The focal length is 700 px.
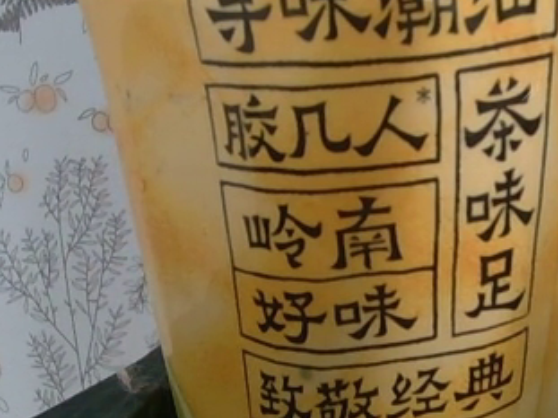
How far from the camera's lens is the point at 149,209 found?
0.243ft

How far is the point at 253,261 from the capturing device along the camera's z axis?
0.067m

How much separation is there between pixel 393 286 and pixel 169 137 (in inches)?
0.99

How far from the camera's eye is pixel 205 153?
2.56 inches

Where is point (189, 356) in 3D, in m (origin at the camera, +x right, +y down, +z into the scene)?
(-0.010, 0.016, 0.079)

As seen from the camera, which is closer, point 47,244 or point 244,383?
point 244,383

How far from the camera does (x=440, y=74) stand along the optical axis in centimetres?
6.0

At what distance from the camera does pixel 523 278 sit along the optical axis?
70mm

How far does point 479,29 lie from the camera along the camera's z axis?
5.9 cm

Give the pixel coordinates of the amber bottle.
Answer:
[356, 253]

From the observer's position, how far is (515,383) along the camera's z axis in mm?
74

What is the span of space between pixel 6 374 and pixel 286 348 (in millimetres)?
323

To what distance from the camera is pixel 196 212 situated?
6.8 centimetres

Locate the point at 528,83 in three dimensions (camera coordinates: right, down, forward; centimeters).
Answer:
(2.3, -1.2, 6.2)

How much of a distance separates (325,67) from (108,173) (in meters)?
0.295

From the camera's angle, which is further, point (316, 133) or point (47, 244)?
point (47, 244)

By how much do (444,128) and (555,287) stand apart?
2.5 centimetres
